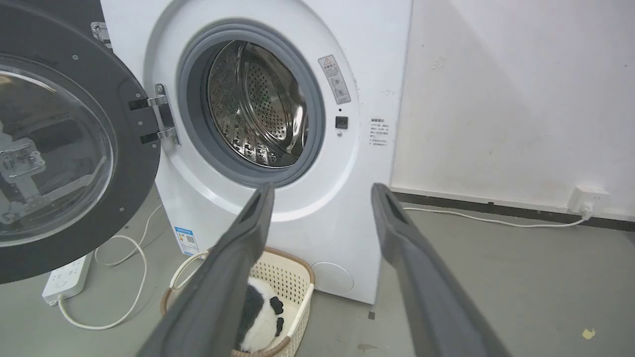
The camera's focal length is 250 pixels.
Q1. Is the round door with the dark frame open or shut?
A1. Open

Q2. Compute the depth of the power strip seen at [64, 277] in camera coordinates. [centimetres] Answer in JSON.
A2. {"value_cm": 70.4}

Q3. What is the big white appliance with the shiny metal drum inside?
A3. Washer

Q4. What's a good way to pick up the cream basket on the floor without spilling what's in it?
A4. Hold the rim, keep it level

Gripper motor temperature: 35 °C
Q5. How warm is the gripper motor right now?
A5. The gripper motor is at 35 °C.

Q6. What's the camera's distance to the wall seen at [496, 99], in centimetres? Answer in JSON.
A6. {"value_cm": 77.9}

